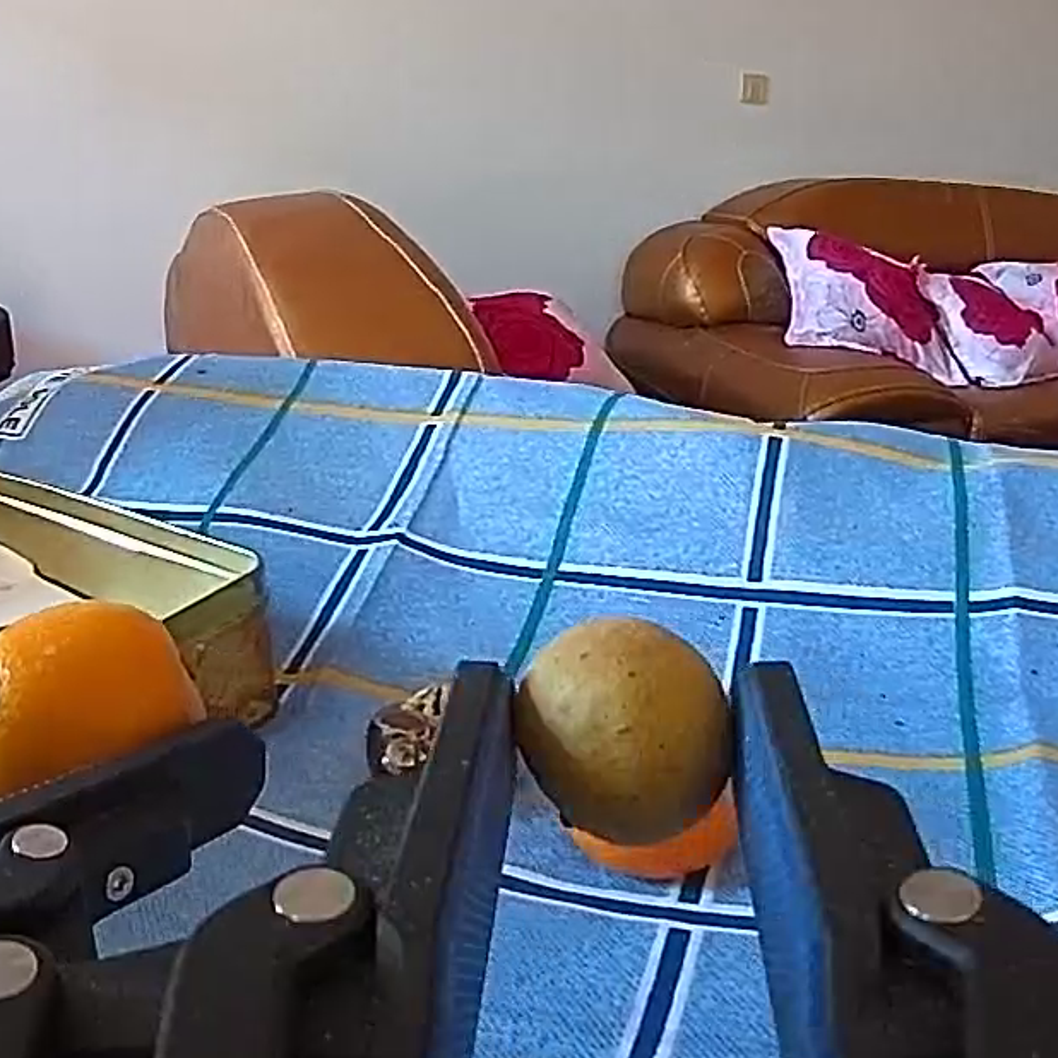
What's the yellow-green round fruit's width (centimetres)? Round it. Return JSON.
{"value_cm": 2}
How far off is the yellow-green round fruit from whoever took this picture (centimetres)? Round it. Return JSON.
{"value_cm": 11}
